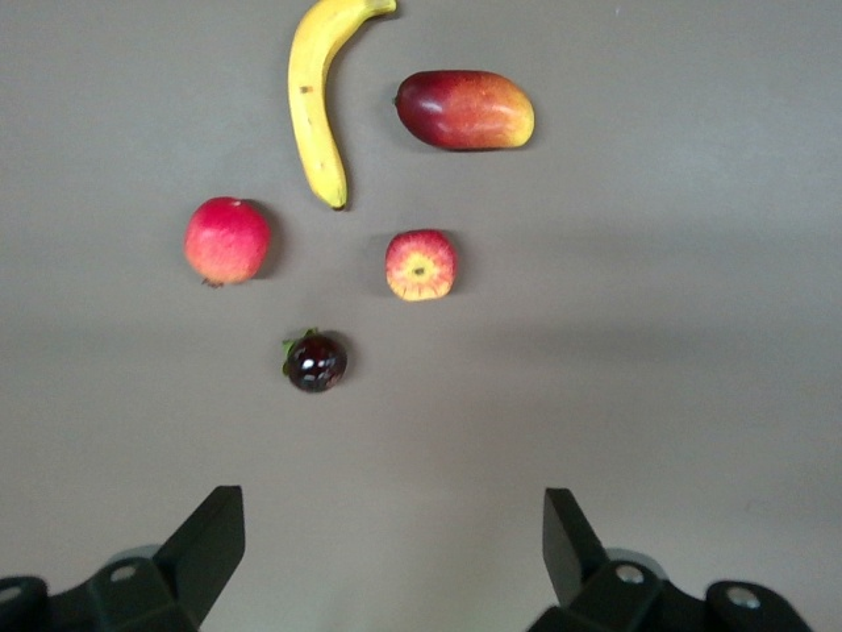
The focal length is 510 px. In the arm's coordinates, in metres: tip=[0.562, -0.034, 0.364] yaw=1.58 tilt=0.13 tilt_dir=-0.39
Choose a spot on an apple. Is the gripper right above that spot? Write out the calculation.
Apple: pixel (422, 265)
Going straight down, the gripper lands at: (432, 308)
Offset right in the picture ≈ -0.006 m
Offset up in the picture ≈ 0.051 m
Picture right, in the arm's axes = (cos(yaw), sin(yaw)) = (cos(1.58), sin(1.58)) = (-0.009, 1.000)
Picture up, in the arm's axes = (-sin(yaw), cos(yaw)) = (-1.000, -0.009)
Move = offset right × picture right + offset up × picture up = -0.006 × (-0.009, 1.000) + 0.051 × (-1.000, -0.009) = (-0.051, -0.006) m
New position = tip + move = (0.562, -0.034) + (-0.051, -0.006) = (0.511, -0.040) m
Length of the move = √((-0.051)² + (-0.006)²) = 0.051 m
Lined up (within 0.02 m)? 0.051 ≥ 0.02, so no
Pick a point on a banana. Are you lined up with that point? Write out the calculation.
Banana: pixel (317, 107)
Going straight down, the gripper lands at: (432, 308)
Offset right in the picture ≈ -0.097 m
Offset up in the picture ≈ 0.190 m
Picture right, in the arm's axes = (cos(yaw), sin(yaw)) = (cos(1.58), sin(1.58)) = (-0.009, 1.000)
Picture up, in the arm's axes = (-sin(yaw), cos(yaw)) = (-1.000, -0.009)
Move = offset right × picture right + offset up × picture up = -0.097 × (-0.009, 1.000) + 0.190 × (-1.000, -0.009) = (-0.189, -0.099) m
New position = tip + move = (0.562, -0.034) + (-0.189, -0.099) = (0.373, -0.133) m
Length of the move = √((-0.189)² + (-0.099)²) = 0.213 m
Lined up (within 0.02 m)? 0.213 ≥ 0.02, so no
